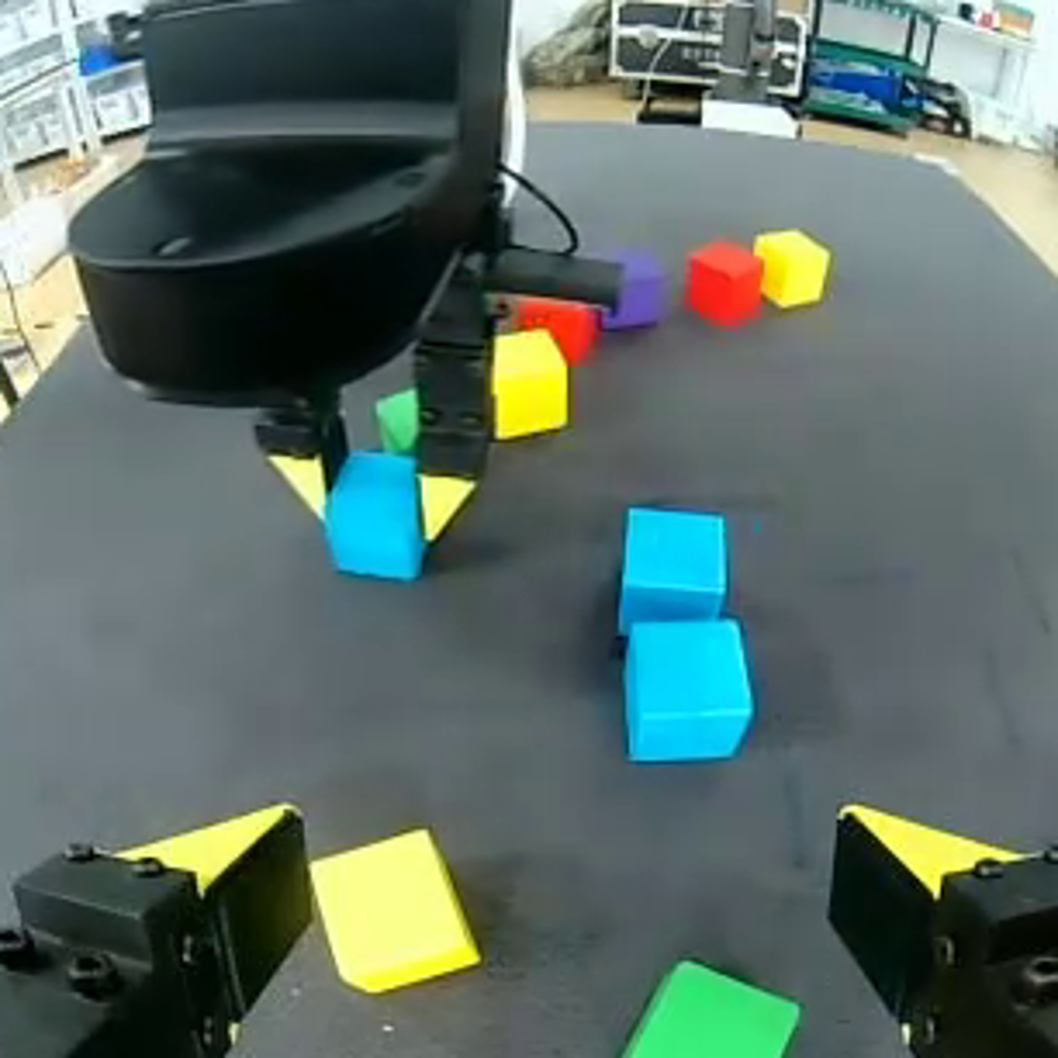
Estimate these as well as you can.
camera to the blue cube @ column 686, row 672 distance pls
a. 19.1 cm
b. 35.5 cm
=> a.
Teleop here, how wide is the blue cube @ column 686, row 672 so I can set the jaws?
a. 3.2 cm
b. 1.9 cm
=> a.
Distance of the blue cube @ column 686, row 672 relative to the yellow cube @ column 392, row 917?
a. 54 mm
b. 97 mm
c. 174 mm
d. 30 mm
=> b.
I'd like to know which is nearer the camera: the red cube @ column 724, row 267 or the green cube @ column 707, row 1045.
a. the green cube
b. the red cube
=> a.
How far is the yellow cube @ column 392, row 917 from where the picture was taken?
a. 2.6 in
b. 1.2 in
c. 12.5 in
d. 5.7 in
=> d.
